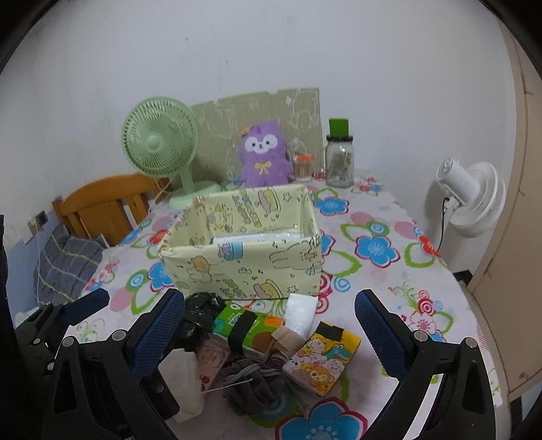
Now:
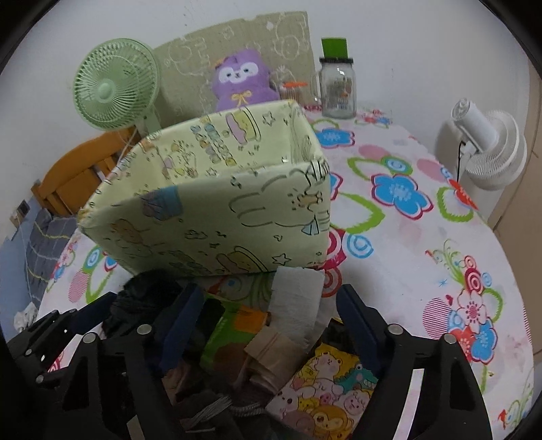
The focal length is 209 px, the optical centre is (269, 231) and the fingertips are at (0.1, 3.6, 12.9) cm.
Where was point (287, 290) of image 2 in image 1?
[296, 307]
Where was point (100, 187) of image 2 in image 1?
[168, 229]
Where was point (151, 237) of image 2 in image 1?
[215, 269]
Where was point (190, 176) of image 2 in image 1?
[226, 231]
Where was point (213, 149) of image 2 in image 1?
[247, 213]
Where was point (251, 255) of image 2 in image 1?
[275, 285]
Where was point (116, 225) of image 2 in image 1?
[194, 259]
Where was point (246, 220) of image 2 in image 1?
[276, 264]
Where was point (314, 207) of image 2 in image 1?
[313, 259]
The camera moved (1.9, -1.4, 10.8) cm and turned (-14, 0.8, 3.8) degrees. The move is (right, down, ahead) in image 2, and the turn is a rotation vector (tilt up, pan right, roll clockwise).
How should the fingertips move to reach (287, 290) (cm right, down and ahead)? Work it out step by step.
In image 1: (296, 307)
Lens distortion: too large to triangulate
Depth by eye ≈ 14.1 cm
Right of the camera = (x − centre x) × depth ÷ focal length = (287 − 269) × 14.1 ÷ 209 = 1.2 cm
Down from the camera = (y − centre y) × depth ÷ focal length = (290 − 231) × 14.1 ÷ 209 = 4.0 cm
Offset = (right, down, depth) − fingertips = (1.2, 4.0, 14.1) − (0.1, 3.6, 12.9) = (1.1, 0.4, 1.2) cm
Is that point where the fingertips would close? maybe
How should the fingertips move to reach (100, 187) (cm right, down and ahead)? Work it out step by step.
In image 1: (168, 229)
Lens distortion: too large to triangulate
Depth by eye ≈ 14.6 cm
Right of the camera ≈ -16.0 cm
Down from the camera ≈ -4.2 cm
Offset = (right, down, depth) − fingertips = (-16.0, -4.2, 14.6) − (0.1, 3.6, 12.9) = (-16.1, -7.8, 1.7) cm
Is that point where the fingertips would close? no
